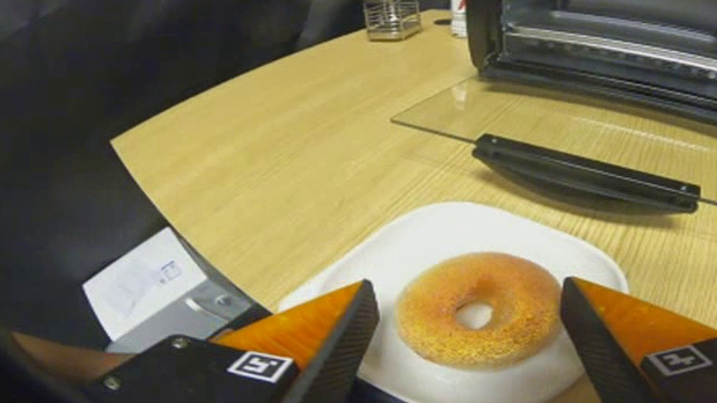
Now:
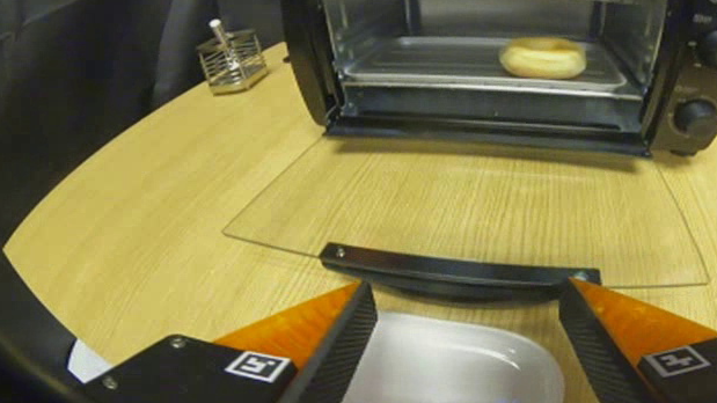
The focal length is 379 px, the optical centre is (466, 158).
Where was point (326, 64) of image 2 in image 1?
[494, 16]
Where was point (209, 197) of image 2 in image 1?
[362, 111]
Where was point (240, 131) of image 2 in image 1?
[395, 69]
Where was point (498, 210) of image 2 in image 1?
[619, 151]
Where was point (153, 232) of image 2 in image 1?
[301, 131]
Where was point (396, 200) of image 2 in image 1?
[534, 131]
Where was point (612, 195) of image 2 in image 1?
[716, 156]
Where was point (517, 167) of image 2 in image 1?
[640, 124]
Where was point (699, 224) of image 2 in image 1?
out of view
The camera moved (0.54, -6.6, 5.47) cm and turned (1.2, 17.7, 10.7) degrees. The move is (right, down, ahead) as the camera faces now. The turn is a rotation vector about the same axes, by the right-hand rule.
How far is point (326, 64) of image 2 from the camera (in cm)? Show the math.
In image 1: (494, 16)
Lens distortion: too large to triangulate
Depth ≈ 33.4 cm
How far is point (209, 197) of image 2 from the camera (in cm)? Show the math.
In image 1: (362, 111)
Lens distortion: too large to triangulate
Depth ≈ 32.8 cm
